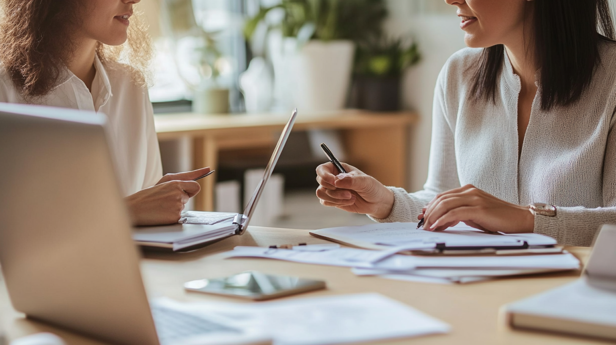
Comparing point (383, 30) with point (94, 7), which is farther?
point (383, 30)

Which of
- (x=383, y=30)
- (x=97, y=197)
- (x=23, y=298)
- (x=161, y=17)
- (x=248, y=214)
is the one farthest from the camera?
(x=383, y=30)

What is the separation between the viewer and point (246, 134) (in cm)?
309

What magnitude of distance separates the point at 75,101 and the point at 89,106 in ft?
0.11

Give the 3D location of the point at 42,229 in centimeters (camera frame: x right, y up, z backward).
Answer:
(-29, -6, -68)

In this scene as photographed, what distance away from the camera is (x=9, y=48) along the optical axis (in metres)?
1.34

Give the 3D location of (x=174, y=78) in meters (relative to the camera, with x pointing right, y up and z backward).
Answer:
(-0.74, 0.52, -3.45)

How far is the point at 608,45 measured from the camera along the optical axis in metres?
1.37

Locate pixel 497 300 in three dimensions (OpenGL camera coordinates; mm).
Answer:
(238, -160, -778)

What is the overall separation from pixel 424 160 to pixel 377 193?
2.40 metres

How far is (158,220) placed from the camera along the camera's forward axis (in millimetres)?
1117

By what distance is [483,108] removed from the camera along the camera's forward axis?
4.94 ft

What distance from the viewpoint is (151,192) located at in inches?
44.4

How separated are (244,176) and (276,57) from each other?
0.79 meters

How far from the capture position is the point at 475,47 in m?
1.45

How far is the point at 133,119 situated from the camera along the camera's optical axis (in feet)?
5.15

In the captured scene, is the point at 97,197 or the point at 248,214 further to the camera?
the point at 248,214

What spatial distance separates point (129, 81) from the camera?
1.57 m

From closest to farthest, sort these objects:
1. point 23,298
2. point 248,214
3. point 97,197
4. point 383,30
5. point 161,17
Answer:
point 97,197 → point 23,298 → point 248,214 → point 161,17 → point 383,30

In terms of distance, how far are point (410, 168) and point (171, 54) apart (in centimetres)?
153

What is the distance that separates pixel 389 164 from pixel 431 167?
2.04 metres

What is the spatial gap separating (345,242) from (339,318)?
14.3 inches

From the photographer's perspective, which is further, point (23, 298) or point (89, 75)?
point (89, 75)
